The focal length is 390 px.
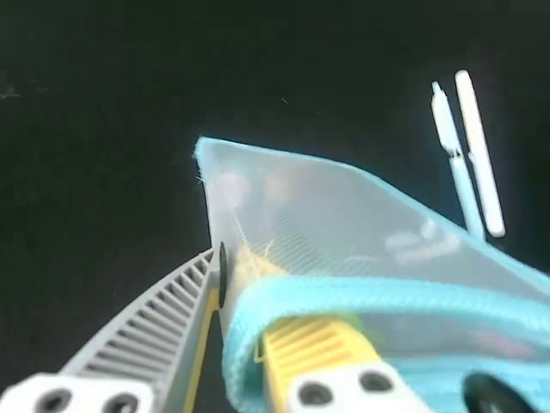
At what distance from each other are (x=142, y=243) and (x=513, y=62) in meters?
0.387

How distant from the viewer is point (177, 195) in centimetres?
31.2

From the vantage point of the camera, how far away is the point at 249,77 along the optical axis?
0.355 m

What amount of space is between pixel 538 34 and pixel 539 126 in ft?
0.365

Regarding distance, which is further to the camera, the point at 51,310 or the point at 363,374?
the point at 51,310

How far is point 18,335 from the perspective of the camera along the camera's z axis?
0.271 m

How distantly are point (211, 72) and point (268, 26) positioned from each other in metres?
0.077

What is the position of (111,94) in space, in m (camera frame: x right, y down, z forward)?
(-0.133, -0.091, 0.338)

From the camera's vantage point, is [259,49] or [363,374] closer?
[363,374]

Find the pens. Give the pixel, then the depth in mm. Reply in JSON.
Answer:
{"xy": [479, 151], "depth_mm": 347}

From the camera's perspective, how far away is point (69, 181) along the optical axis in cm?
30.9

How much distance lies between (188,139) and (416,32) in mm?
250

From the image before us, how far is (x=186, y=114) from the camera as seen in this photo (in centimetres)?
33.6

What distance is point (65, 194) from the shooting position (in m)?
0.306

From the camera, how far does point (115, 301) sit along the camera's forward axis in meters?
0.283

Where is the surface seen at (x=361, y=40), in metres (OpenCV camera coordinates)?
(0.093, -0.155, 0.380)

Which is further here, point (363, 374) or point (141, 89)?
point (141, 89)

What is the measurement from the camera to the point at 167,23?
36.7cm
